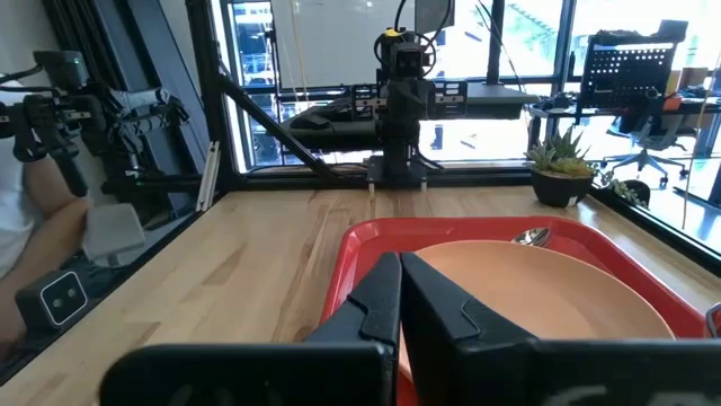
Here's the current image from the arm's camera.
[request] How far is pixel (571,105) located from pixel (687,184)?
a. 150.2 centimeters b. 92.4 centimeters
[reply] a
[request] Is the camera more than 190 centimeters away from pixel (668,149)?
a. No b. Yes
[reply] b
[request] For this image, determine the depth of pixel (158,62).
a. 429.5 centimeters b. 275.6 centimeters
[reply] b
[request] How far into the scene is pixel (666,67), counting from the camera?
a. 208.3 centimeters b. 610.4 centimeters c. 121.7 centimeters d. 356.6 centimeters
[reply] a
